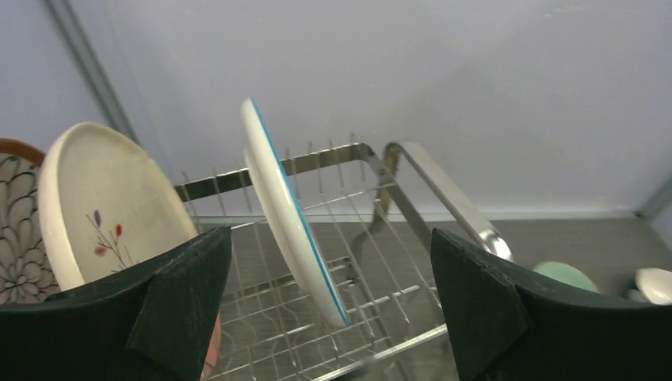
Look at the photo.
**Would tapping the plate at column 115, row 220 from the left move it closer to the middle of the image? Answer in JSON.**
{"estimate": "yes"}

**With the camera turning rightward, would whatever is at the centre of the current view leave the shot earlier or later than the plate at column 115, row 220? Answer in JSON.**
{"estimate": "later"}

